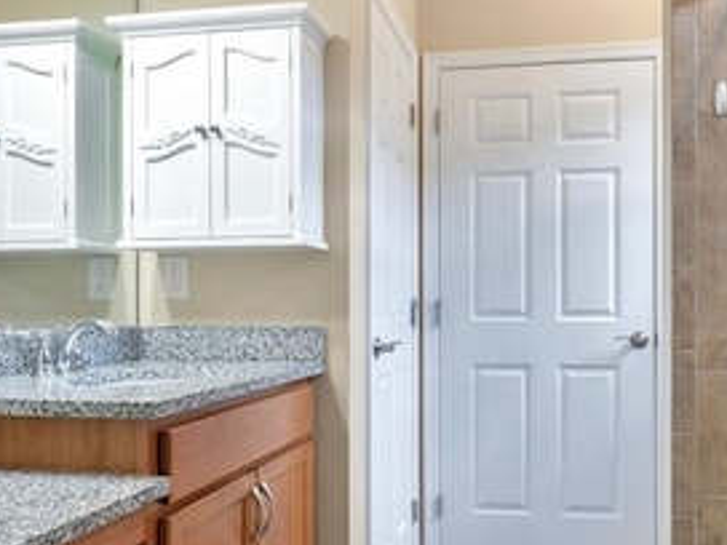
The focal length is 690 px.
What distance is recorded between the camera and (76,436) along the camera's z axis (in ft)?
4.34

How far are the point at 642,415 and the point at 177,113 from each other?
6.65 ft

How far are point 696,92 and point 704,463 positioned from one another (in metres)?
0.92

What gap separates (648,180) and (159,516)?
222cm

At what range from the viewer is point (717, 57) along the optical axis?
1626 millimetres

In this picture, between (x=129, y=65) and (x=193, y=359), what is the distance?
85 centimetres

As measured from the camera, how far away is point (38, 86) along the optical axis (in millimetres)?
1933

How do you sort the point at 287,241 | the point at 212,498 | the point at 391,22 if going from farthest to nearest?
the point at 391,22 → the point at 287,241 → the point at 212,498

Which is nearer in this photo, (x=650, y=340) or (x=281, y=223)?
(x=281, y=223)

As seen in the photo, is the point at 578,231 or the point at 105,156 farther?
the point at 578,231

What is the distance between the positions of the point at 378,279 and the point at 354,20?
0.79 metres

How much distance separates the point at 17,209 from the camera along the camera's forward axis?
188cm

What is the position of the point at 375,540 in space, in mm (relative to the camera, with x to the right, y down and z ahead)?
(54, 875, 2228)

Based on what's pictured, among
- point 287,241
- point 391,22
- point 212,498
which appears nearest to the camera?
point 212,498

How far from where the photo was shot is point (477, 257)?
287 centimetres

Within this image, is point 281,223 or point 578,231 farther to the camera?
point 578,231

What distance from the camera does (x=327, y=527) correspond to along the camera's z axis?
2.01 metres

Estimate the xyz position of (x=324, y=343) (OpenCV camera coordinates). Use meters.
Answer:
(-0.10, 0.21, 2.03)

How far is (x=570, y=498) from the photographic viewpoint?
2.74m

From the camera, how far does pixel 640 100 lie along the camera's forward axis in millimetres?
2715

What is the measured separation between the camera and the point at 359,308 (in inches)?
82.0

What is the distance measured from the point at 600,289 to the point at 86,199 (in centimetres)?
186

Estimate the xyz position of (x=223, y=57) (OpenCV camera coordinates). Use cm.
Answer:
(-36, -58, 199)
